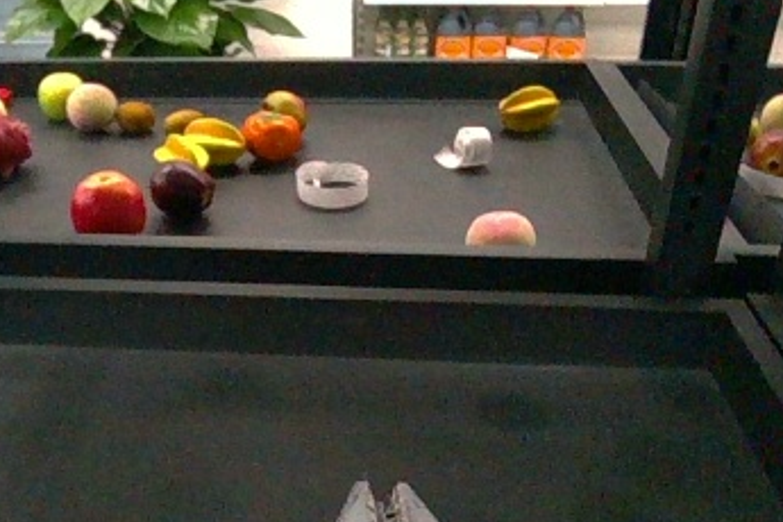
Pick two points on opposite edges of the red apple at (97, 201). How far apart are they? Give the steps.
True size: about 8.8 cm
Edges: (71, 201), (144, 201)
Size in pixels = 144 - 71 = 73 px
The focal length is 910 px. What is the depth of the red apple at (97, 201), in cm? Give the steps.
Depth = focal length * true size / size in pixels = 910 * 8.8 / 73 = 109.7 cm
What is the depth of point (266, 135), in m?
1.318
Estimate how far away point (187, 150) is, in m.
1.270
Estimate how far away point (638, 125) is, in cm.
121.7
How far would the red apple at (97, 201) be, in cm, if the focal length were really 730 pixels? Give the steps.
Depth = focal length * true size / size in pixels = 730 * 8.8 / 73 = 88.0 cm
